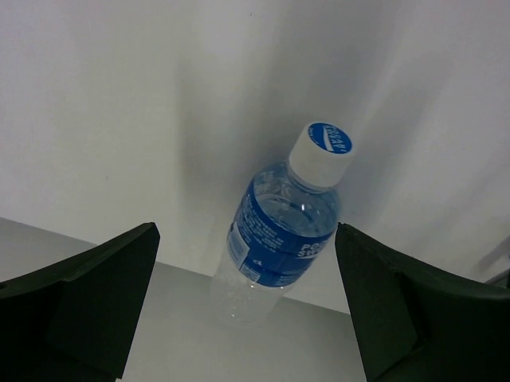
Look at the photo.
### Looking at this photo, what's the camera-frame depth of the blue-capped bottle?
0.18 m from the camera.

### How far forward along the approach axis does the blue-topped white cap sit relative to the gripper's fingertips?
About 0.03 m.

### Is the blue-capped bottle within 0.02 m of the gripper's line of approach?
No.

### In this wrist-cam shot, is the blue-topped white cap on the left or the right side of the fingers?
Should be right.

